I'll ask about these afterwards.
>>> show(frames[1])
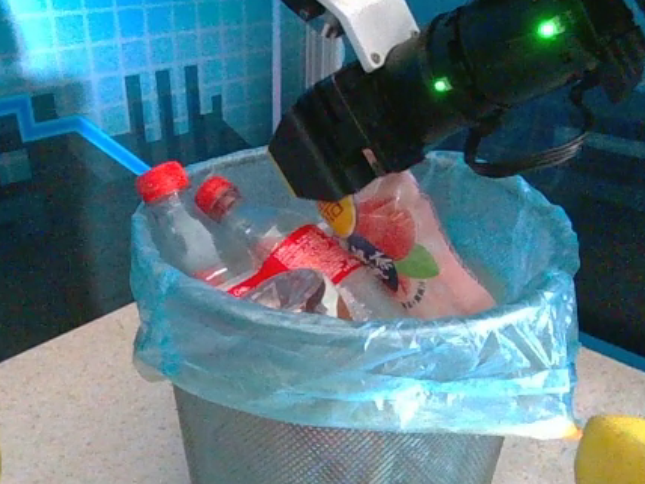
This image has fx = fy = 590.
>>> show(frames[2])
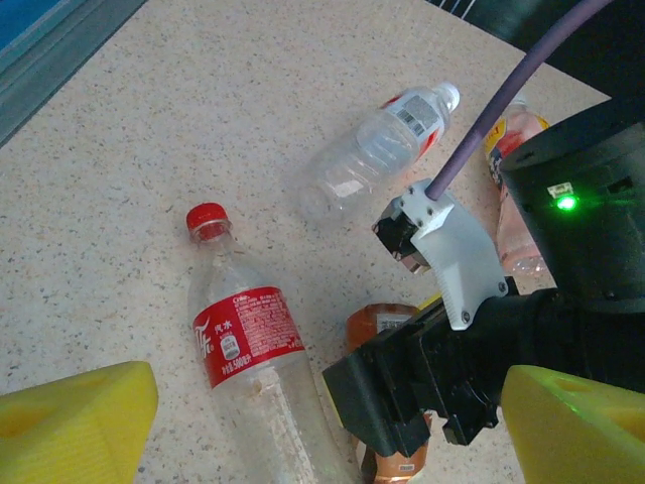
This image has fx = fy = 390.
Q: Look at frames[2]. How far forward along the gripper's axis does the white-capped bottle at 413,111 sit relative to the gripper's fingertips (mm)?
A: 306 millimeters.
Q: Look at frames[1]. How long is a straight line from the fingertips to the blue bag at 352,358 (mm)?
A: 165 millimeters.
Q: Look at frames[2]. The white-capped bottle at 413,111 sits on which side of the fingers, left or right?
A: Right.
